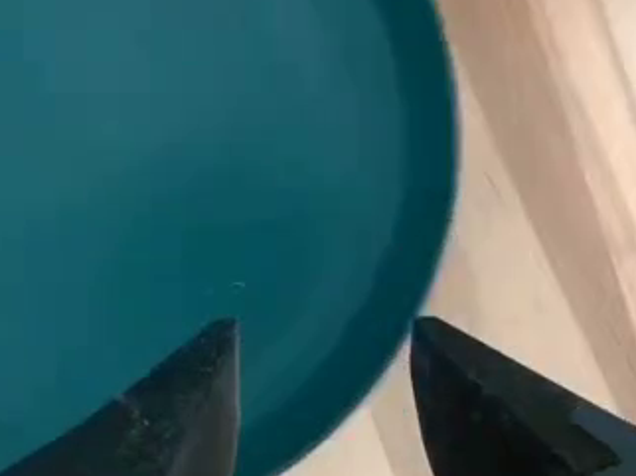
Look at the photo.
Along the gripper's axis, how far is the teal plate near <50, 117> ahead of the jaws (cm)? Just the number.
8.4
how far left or right do the fingers have to go to be in line with the teal plate near <50, 117>
In cm, please. Just the number. Use signs: + is right.
-7.3
